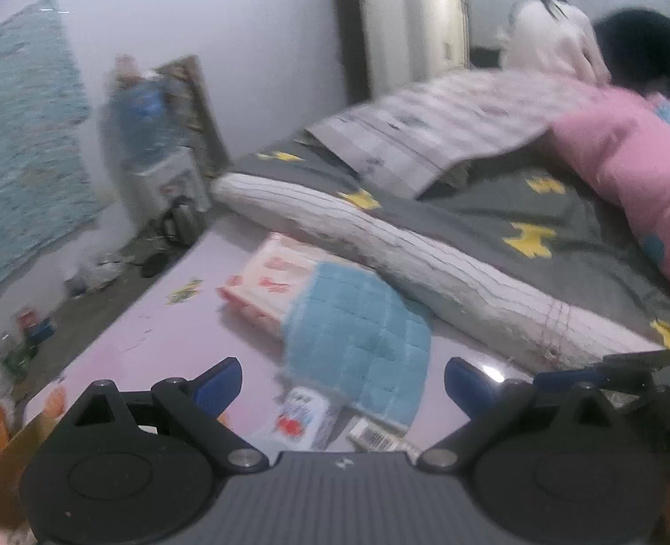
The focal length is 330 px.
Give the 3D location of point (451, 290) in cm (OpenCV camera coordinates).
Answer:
(11.2, 1.7, 30.9)

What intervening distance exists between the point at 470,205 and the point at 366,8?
77.19 inches

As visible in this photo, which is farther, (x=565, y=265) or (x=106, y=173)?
(x=106, y=173)

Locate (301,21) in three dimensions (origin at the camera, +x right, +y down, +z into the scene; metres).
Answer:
(-0.232, -1.595, 1.655)

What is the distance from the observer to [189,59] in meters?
1.244

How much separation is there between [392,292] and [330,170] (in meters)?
0.239

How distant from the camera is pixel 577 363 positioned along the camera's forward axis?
0.789 ft

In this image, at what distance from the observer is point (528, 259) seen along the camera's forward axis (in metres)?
0.333

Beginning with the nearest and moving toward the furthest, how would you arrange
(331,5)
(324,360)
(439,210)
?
(324,360), (439,210), (331,5)

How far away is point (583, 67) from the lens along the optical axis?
0.770 m

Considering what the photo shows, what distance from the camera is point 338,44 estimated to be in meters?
1.952

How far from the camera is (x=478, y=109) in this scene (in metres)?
0.570

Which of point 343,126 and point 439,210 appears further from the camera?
point 343,126

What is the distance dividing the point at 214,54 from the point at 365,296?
1.717 m

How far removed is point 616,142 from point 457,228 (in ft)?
1.083

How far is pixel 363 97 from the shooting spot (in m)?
2.148

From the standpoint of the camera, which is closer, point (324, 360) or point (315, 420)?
point (315, 420)

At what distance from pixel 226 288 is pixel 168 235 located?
1136mm

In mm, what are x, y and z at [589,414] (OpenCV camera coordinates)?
(71, 39, 66)

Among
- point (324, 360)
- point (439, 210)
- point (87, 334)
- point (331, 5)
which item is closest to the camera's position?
point (324, 360)

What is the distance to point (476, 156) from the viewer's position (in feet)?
1.451

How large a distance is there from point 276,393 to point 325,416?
8.0 centimetres

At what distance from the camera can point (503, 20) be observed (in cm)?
145.4
